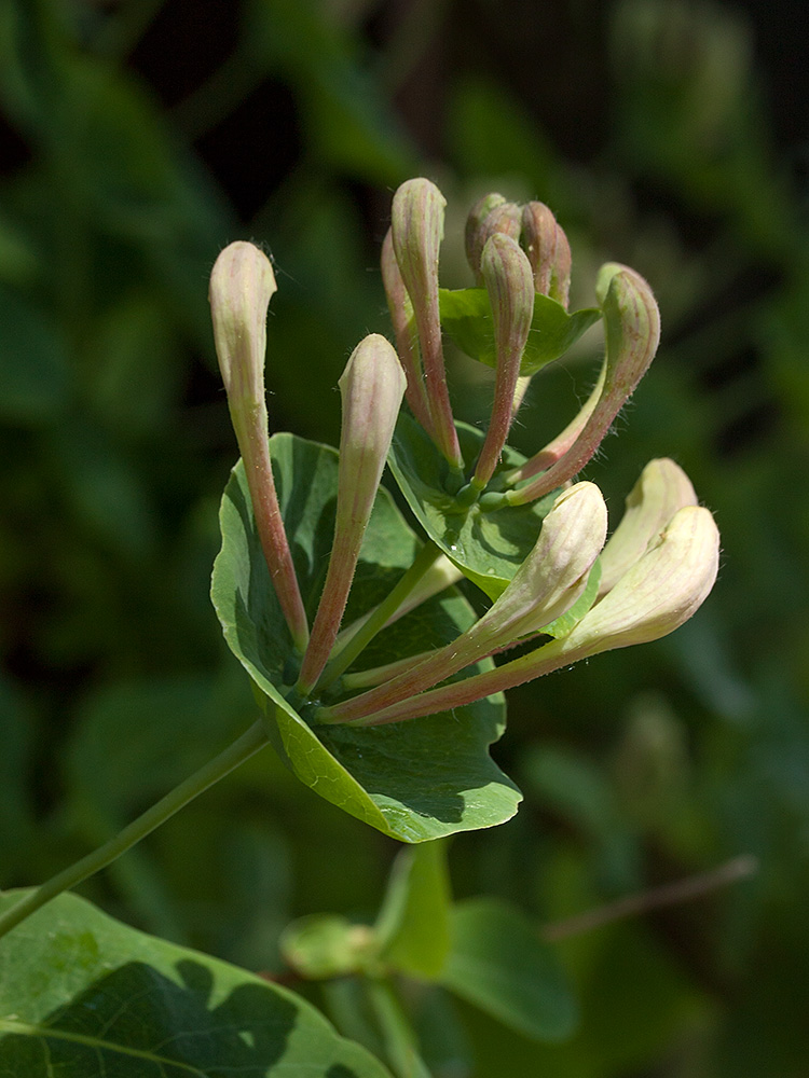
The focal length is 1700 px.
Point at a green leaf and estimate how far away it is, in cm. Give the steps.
Position in the image: (344, 757)
Opposite edges: (241, 466), (448, 831)
Apparent span = √((448 − 241)² + (831 − 466)²) = 420 px
True span ≈ 3.3 cm
Distance from the camera = focal length × true span ÷ apparent span = 1700 × 3.3 ÷ 420 = 13.4 cm
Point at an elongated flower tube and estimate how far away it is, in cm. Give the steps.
Position in the image: (248, 406)
Opposite edges: (232, 245), (300, 649)
Apparent span = √((300 − 232)² + (649 − 245)²) = 410 px
True span ≈ 3.1 cm
Distance from the camera = focal length × true span ÷ apparent span = 1700 × 3.1 ÷ 410 = 12.9 cm
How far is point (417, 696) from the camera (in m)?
0.129
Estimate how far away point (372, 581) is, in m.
0.149
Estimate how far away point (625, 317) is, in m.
0.131
